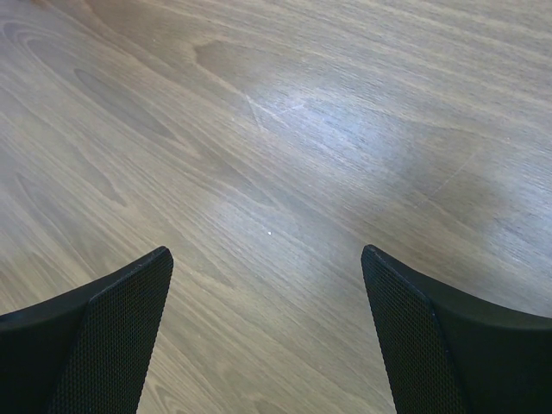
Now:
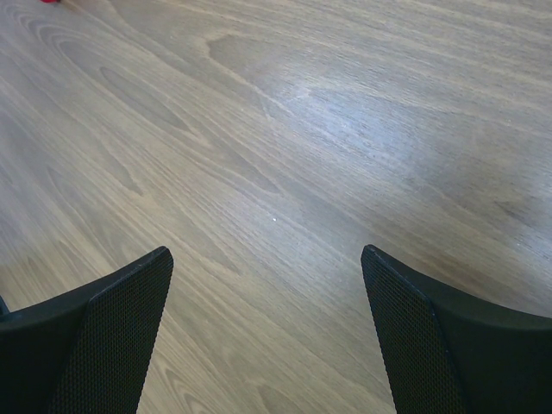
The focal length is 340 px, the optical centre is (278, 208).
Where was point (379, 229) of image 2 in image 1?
[379, 244]
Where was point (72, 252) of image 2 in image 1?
[48, 264]
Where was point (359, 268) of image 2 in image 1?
[358, 282]
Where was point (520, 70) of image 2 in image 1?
[518, 88]
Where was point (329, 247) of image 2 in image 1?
[327, 262]
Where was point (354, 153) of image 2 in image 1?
[352, 166]
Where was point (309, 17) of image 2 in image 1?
[303, 26]
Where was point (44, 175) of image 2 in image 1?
[13, 183]
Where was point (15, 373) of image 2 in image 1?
on the gripper
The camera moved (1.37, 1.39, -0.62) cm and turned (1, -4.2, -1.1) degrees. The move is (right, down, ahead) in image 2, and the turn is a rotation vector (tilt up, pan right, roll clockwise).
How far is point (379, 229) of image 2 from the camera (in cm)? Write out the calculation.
Match in image 1: (379, 244)
Lens distortion: small
Without the rotation = (379, 244) rotated by (-1, 4.2, 1.1) degrees = (406, 253)
Disparity in x = 406 − 379 = 27 px
Pixels from centre = 406 − 278 = 128 px
Depth = (focal length × move right − pixels from centre × move ahead) / disparity = (340 × 1.37 − 128 × (-0.62)) / 27 = (465.8 − (-79.36)) / 27 = 545.16 / 27 = 20.2 cm
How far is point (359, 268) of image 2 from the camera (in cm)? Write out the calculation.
Match in image 1: (358, 282)
Lens distortion: small
Without the rotation = (358, 282) rotated by (-1, 4.2, 1.1) degrees = (384, 292)
Disparity in x = 384 − 359 = 25 px
Pixels from centre = 384 − 278 = 106 px
Depth = (focal length × move right − pixels from centre × move ahead) / disparity = (340 × 1.37 − 106 × (-0.62)) / 25 = (465.8 − (-65.72)) / 25 = 531.52 / 25 = 21.3 cm
